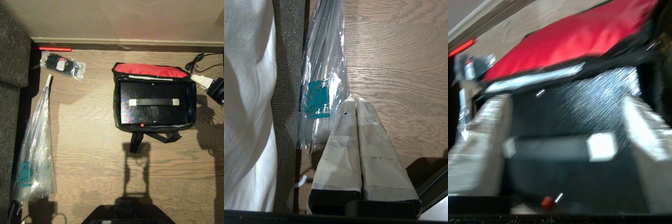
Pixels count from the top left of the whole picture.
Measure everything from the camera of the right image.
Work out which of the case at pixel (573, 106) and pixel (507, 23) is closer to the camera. The case at pixel (573, 106), by the look of it.
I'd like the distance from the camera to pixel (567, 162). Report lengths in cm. Roughly 25.8 cm.
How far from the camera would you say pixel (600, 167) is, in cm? Looks like 23.1 cm.
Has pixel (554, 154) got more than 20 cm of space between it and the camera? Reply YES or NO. YES
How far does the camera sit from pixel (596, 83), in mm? 220 mm from the camera.
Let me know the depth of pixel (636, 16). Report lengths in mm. 198 mm from the camera.
